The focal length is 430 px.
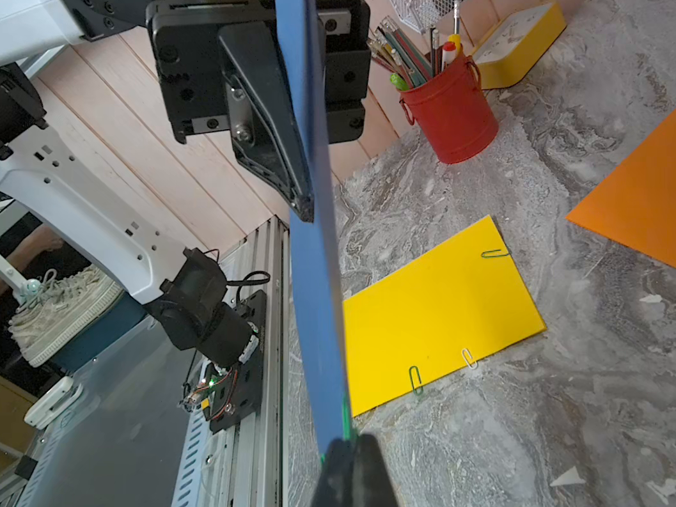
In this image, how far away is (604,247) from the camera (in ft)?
1.149

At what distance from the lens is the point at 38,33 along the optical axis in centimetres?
29.4

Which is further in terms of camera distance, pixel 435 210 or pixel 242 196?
pixel 242 196

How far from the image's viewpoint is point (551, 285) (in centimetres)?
36.1

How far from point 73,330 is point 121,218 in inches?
21.41

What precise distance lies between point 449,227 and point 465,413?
0.217 meters

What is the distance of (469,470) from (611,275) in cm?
17.7

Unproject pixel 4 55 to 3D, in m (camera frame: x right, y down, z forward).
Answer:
(-0.243, -0.136, 0.314)

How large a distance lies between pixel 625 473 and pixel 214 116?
295 mm

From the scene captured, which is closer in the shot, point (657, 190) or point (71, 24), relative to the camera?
point (71, 24)

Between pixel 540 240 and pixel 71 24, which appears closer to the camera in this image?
pixel 71 24

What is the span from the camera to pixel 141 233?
464 millimetres

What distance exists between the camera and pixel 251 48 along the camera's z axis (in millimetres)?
162

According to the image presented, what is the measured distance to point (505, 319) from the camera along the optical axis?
369 mm

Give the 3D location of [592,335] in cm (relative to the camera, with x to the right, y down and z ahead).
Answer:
(18.9, 5.5, 31.4)

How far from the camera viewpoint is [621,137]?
1.358 ft

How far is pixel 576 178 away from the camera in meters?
0.419

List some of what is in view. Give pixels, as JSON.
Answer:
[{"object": "blue sheet", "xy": [314, 305]}]
